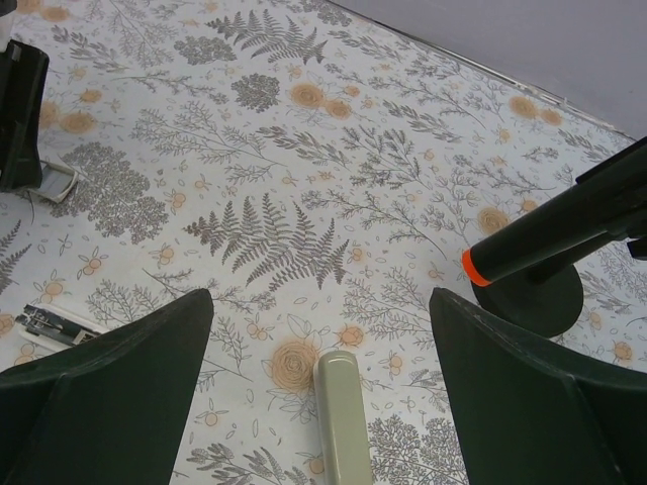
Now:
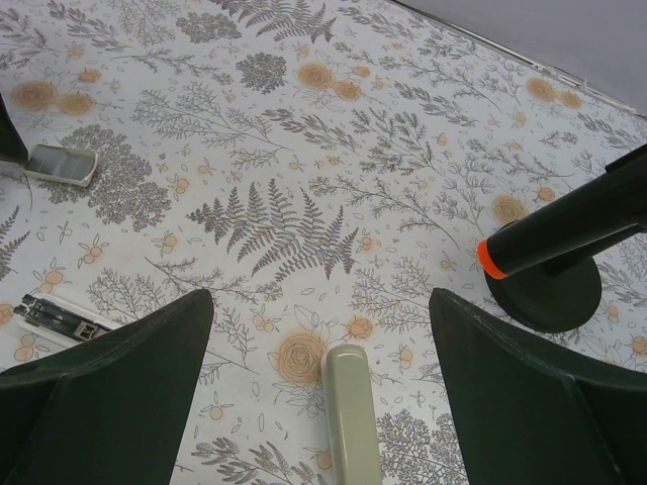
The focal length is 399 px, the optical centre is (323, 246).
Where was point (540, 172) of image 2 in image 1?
[523, 185]
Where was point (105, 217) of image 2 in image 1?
[104, 230]
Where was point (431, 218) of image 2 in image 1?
[419, 230]
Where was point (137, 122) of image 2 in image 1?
[136, 140]
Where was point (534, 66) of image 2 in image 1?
[516, 85]
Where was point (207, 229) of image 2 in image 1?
[203, 242]
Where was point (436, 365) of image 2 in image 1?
[425, 371]
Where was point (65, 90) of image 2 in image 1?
[67, 109]
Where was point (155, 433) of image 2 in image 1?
on the gripper
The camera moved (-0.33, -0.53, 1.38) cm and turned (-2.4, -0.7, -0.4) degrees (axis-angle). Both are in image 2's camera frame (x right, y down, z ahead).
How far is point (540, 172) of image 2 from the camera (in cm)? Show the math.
Match in image 1: (523, 185)
Lens distortion: small
Corrected for the turn = (523, 185) rotated by (2.4, 0.7, 0.4) degrees = (531, 169)
Parallax in x = 531 − 540 = -9 px, too small to triangulate
Estimated depth ≈ 44.5 cm
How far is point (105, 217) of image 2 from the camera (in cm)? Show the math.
Match in image 1: (104, 230)
Lens distortion: small
Corrected for the turn = (104, 230) rotated by (2.4, 0.7, 0.4) degrees = (110, 212)
Parallax in x = 110 − 105 = 5 px, too small to triangulate
Estimated depth ≈ 34.8 cm
